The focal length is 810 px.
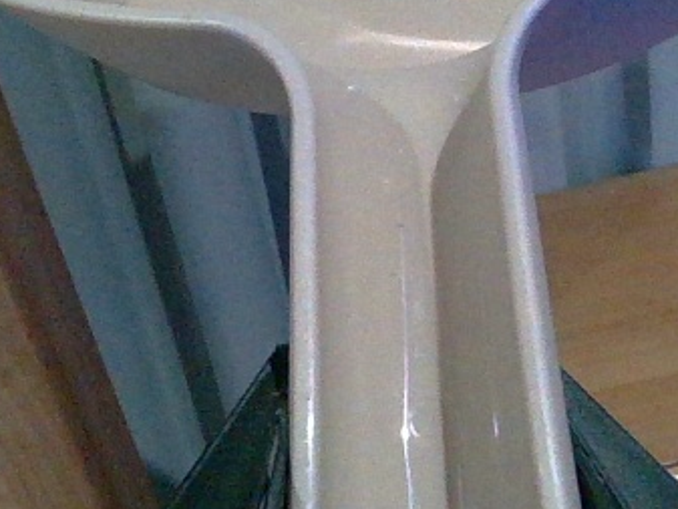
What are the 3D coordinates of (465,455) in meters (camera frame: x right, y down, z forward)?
(0.014, 0.022, 0.090)

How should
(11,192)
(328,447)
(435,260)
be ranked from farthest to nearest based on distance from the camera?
(11,192) → (435,260) → (328,447)

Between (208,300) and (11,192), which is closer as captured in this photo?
(11,192)

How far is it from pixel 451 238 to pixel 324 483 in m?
0.035

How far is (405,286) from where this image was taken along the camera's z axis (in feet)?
0.336

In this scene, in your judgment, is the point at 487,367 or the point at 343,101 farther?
the point at 343,101

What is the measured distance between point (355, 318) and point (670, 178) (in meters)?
0.826

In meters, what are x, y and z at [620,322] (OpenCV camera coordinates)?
(0.217, 0.052, 0.622)

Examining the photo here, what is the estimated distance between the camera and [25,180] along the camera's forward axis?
0.341 m

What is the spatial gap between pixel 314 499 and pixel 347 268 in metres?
0.029

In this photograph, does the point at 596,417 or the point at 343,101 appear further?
the point at 343,101

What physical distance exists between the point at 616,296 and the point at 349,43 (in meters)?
0.530

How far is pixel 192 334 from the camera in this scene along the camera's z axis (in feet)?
2.856

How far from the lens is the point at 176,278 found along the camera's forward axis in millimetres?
838

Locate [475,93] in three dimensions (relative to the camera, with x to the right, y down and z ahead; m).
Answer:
(0.017, -0.020, 0.097)

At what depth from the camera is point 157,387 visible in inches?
35.14

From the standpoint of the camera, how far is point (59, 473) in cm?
35.2

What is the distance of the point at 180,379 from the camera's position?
0.892m

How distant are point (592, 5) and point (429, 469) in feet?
0.194

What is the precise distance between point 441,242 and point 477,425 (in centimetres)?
2.5

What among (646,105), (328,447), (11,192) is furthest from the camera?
(646,105)

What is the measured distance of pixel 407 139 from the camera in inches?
4.40

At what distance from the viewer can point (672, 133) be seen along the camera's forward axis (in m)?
0.810
